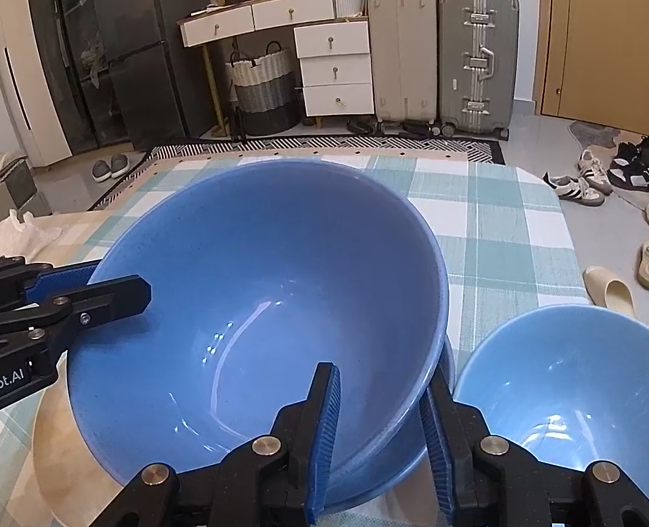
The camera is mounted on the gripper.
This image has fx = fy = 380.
Point (301, 423) is how far from the camera in cm? Write numbers in words.
Eight centimetres

Can you tell if point (241, 431) is more than 23 centimetres away from the camera? (Y/N)
N

Please give distance of point (554, 310) from point (512, 292). Measure in cm. Write numbers in words.
Thirteen centimetres

Is point (512, 292) or is point (209, 434) the farther one from the camera?
Point (512, 292)

